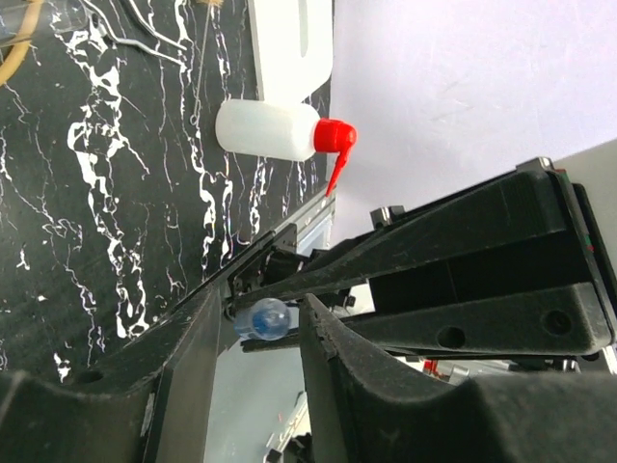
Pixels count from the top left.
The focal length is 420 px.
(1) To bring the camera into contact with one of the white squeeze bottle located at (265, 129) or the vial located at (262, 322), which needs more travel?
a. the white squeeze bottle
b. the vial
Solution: a
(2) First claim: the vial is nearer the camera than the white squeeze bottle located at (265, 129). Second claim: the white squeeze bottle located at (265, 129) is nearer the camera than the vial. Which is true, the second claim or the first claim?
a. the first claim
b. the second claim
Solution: a
